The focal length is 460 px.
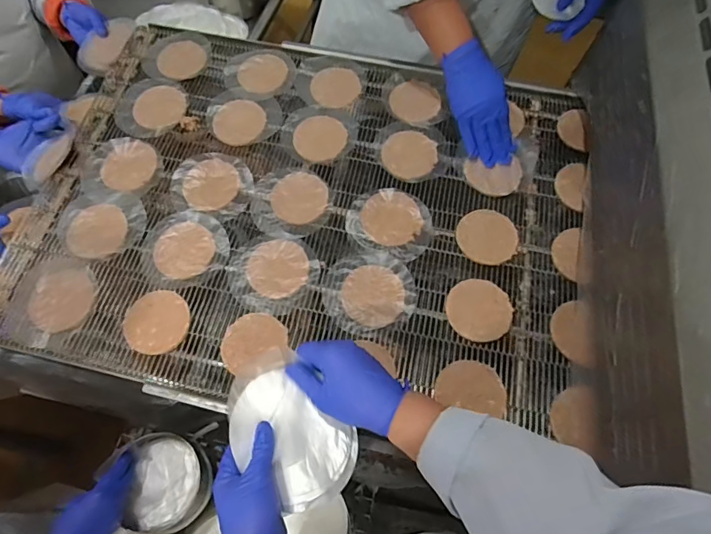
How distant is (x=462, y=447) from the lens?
40.1 cm

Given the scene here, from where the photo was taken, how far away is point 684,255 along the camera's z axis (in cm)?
43.5

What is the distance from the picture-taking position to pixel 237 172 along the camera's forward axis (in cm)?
70.1

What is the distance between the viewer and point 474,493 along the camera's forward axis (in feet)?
1.263

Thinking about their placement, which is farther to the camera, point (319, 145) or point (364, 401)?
point (319, 145)

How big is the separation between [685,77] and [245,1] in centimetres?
104.6

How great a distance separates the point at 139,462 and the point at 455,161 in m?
0.706

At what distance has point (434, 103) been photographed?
77.6 cm

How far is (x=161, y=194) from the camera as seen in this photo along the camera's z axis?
2.226 ft

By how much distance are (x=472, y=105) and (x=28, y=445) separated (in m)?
1.635

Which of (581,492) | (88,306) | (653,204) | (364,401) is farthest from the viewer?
(88,306)

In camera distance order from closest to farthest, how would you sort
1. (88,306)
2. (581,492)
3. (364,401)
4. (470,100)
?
(581,492) → (364,401) → (88,306) → (470,100)

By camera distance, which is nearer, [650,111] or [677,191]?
[677,191]

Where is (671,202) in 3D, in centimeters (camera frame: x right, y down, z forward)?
(30.9, -6.4, 47.1)

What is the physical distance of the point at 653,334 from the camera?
17.91 inches

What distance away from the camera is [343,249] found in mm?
657

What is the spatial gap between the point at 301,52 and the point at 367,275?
1.479ft

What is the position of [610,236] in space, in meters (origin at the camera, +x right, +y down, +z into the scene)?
(0.300, -0.036, 0.563)

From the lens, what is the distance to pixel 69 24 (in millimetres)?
877

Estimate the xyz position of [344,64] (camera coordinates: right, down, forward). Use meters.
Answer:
(-0.021, -0.356, 0.816)

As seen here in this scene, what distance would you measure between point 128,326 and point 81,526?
30.4 centimetres

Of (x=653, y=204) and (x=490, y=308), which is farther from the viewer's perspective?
(x=490, y=308)

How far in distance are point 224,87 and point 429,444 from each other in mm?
653
